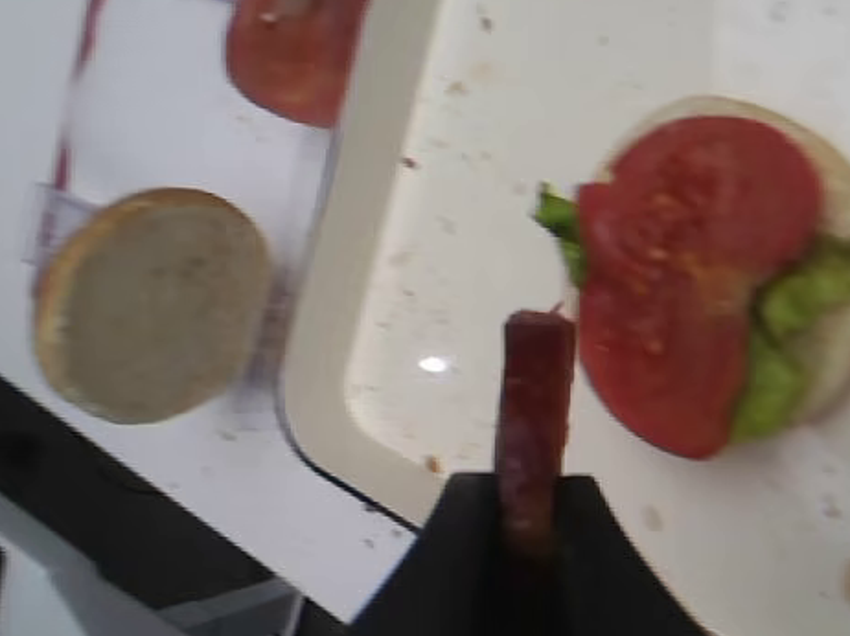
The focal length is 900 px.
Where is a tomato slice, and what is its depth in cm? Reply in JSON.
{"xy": [711, 204], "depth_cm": 22.7}
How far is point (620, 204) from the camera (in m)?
0.23
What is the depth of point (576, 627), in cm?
8.3
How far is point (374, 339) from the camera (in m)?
0.32
